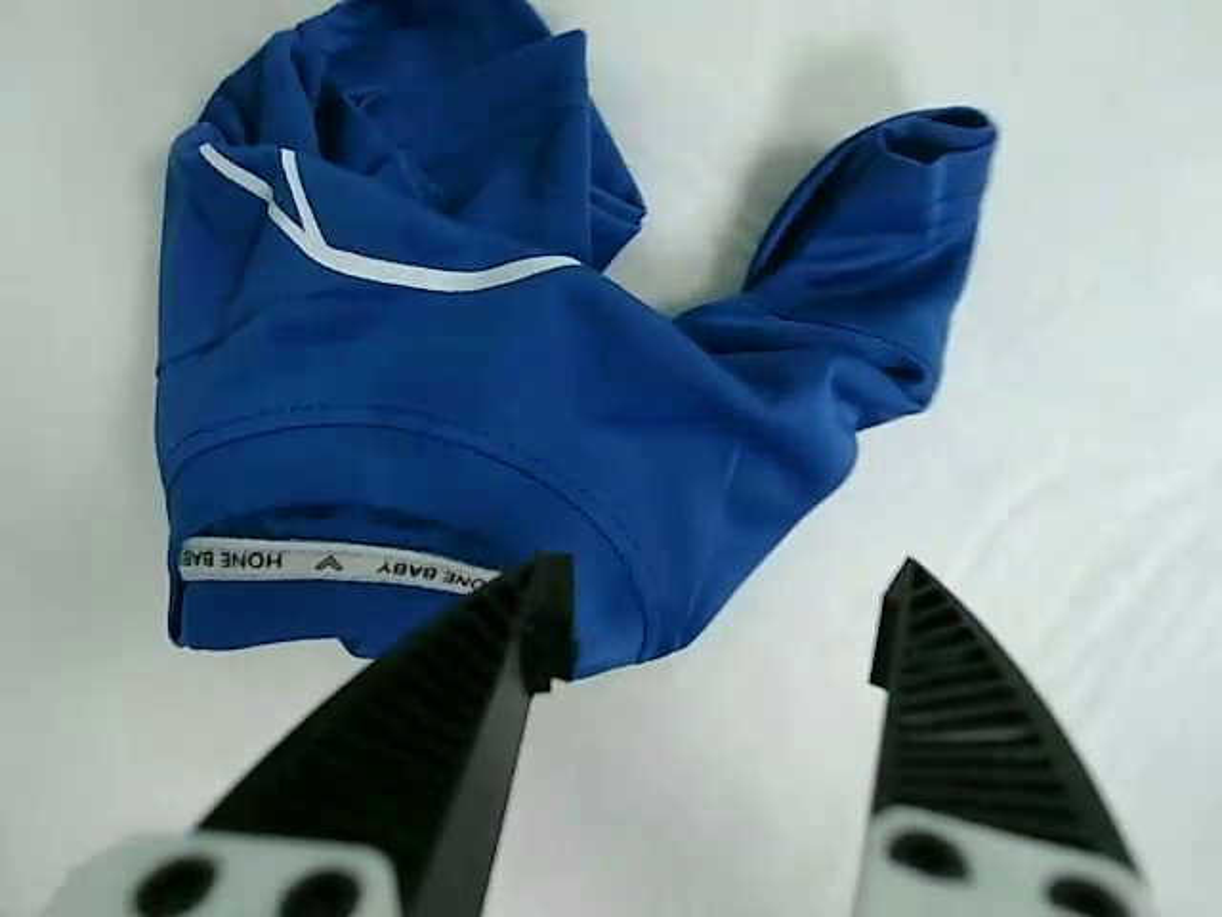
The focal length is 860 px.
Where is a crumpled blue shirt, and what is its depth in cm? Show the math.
Location: (499, 363)
Edge pixels: (160, 310), (942, 367)
Span in the image = √((942 - 160)² + (367 - 310)²) = 784 px
Physical span ≈ 18.0 cm
Depth = focal length × physical span / span in the image = 860 × 18.0 / 784 = 19.7 cm
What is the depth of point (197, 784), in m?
0.250
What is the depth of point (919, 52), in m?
0.202
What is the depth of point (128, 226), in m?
0.229
